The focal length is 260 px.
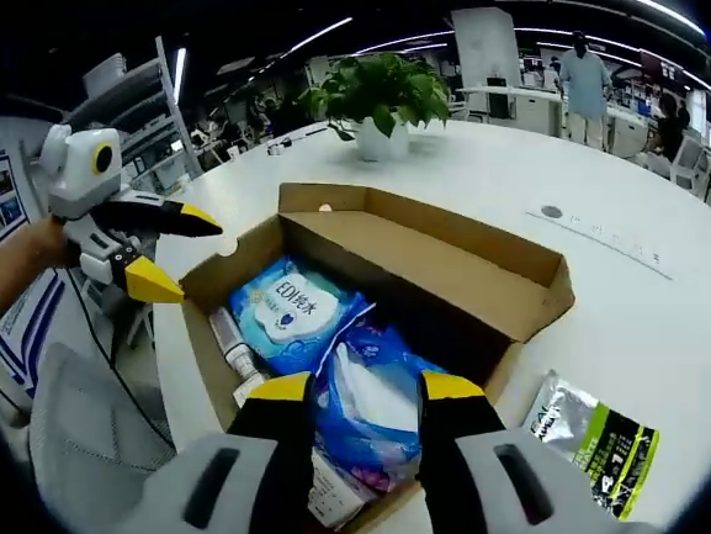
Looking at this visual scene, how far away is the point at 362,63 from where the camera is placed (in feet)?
1.40

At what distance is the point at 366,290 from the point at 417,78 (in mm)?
519

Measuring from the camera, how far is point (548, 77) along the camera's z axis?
2720mm

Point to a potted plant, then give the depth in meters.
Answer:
(382,100), 0.489 meters

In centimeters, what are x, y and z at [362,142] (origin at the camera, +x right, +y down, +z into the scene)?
(1.7, -32.4, 62.3)

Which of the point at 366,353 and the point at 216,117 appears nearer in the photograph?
the point at 366,353

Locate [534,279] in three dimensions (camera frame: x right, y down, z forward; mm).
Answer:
(188, 14, 228)

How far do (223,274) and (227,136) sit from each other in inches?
219.85

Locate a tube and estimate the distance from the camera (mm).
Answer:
[233, 345], 237 mm

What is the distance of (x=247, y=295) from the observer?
11.76 inches

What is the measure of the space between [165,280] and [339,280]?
0.16 meters

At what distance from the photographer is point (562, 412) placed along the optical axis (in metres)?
0.14

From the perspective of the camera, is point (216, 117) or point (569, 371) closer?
point (569, 371)

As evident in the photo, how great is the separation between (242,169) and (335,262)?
39.84 inches

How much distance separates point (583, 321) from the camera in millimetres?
187

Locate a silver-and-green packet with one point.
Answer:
[592,437]

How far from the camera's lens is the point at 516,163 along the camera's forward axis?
48.9cm

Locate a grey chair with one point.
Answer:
(85, 437)

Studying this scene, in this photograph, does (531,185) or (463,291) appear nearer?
(463,291)

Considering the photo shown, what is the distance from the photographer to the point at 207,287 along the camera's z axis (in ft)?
0.91

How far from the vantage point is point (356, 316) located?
204 mm
